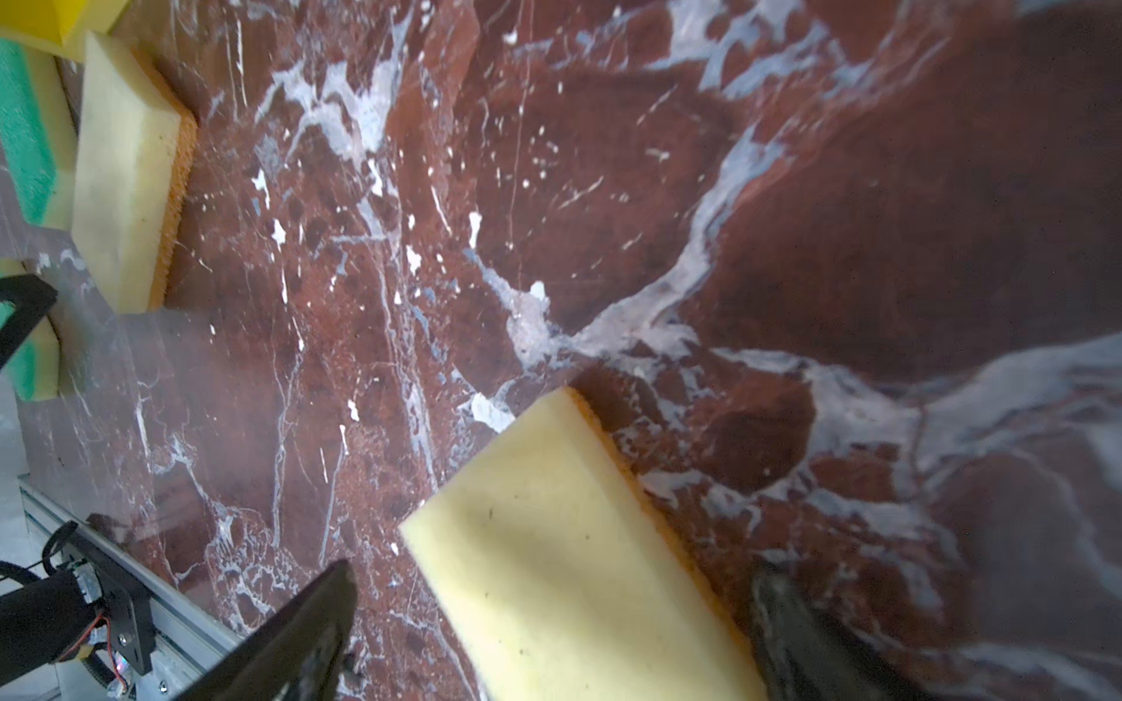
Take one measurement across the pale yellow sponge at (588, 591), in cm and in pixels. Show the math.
Real span ≈ 6.8 cm
Opposite edges: (476, 668), (673, 535)
Span in the image = √((673 − 476)² + (668 − 535)²) = 238 px
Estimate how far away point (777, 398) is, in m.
0.089
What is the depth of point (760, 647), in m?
0.088
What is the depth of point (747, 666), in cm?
8.9
